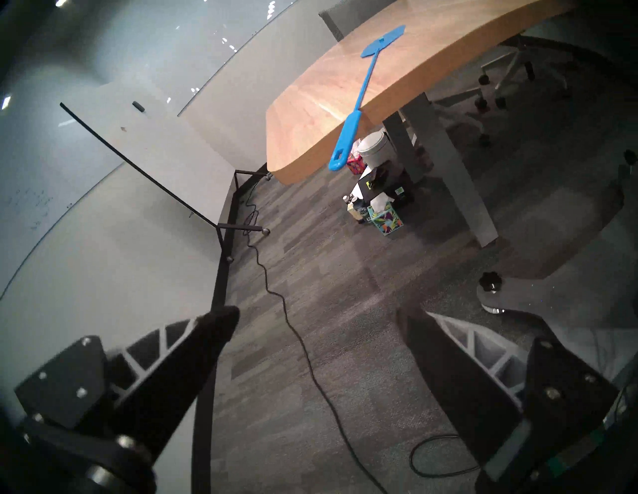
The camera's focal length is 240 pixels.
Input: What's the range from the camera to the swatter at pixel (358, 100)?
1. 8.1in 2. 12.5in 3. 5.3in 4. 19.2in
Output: 2. 12.5in
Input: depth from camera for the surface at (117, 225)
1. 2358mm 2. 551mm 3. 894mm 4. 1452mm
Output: 4. 1452mm
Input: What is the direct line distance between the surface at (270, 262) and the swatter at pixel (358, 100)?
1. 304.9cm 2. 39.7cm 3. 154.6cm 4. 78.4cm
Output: 3. 154.6cm
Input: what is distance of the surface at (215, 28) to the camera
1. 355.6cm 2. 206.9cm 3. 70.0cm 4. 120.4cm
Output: 2. 206.9cm
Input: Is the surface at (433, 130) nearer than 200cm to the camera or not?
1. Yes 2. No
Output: 1. Yes
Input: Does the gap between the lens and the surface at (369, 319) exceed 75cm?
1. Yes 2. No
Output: 1. Yes
